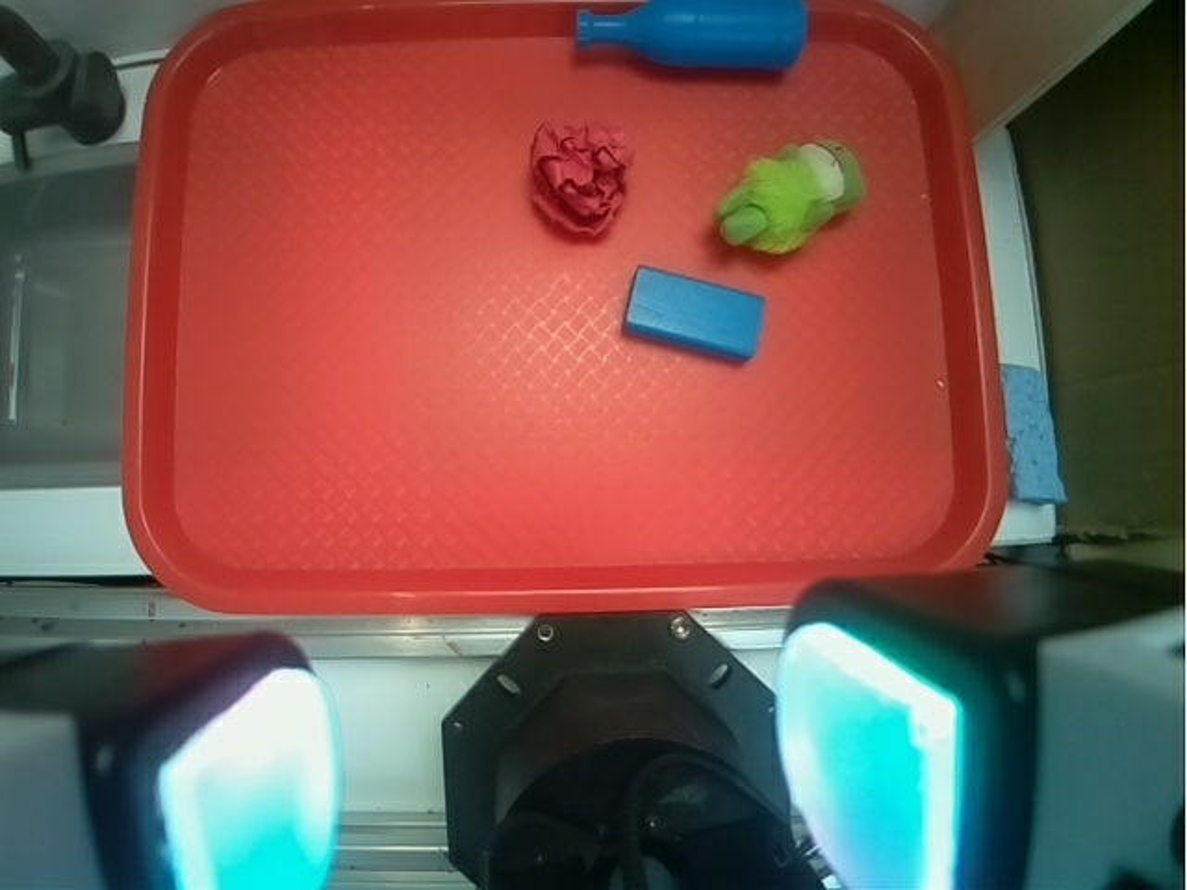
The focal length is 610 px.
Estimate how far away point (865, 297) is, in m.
0.300
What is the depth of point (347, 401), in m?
0.295
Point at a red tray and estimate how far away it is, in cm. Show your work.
Location: (373, 521)
Edge pixels: (130, 307), (991, 307)
Size in pixels = 991 - 130 = 861 px
Physical size ≈ 41.8 cm
Distance from the camera = focal length · physical size / size in pixels = 610 · 41.8 / 861 = 29.6 cm
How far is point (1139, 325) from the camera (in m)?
0.252
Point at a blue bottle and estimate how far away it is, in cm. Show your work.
Location: (696, 30)
Edge pixels: (575, 36), (805, 36)
Size in pixels = 805 - 575 = 230 px
Physical size ≈ 11.3 cm
Distance from the camera = focal length · physical size / size in pixels = 610 · 11.3 / 230 = 30.0 cm
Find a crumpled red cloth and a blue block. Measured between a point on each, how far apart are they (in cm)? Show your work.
Crumpled red cloth: at (579, 177), depth ≈ 27.1 cm
Blue block: at (696, 312), depth ≈ 28.5 cm
Offset in the image plane ≈ 8.0 cm
Depth offset = 28.5 - 27.1 = 1.4 cm
Distance = √(offset in the image plane² + depth offset²) = √(8.0² + 1.4²) = 8.1 cm
